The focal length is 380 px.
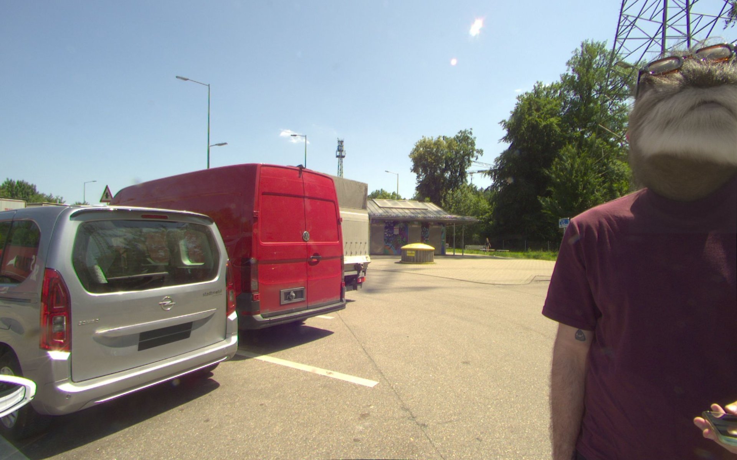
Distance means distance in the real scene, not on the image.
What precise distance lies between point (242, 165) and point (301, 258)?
4.85ft

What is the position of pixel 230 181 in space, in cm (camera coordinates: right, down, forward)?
(-193, -74, 524)

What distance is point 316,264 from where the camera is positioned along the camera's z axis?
18.6ft

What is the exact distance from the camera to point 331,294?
232 inches

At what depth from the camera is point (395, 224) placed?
29.6m

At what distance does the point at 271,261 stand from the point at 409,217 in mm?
23284

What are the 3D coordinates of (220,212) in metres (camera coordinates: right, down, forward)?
(-2.08, -0.33, 5.30)

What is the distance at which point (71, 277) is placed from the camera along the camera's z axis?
9.08 ft

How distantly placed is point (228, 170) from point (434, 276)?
38.2ft

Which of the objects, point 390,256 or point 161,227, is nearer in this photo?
point 161,227

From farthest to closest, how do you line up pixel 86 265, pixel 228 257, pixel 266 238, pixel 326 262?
pixel 326 262 → pixel 266 238 → pixel 228 257 → pixel 86 265

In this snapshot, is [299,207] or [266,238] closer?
[266,238]

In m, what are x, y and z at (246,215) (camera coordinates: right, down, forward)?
(-1.61, -0.27, 4.96)

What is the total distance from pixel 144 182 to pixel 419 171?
59.9 metres

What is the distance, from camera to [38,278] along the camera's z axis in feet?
8.86

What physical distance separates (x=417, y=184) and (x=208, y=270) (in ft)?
205

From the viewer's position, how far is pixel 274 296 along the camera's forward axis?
507 centimetres

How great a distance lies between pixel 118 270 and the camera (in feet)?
10.5

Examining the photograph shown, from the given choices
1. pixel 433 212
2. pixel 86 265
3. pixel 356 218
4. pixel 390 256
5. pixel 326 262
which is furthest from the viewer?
pixel 433 212

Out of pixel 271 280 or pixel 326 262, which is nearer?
pixel 271 280

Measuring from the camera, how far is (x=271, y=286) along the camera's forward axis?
501 cm

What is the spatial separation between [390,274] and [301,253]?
1120 centimetres

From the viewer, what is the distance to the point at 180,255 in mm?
4272
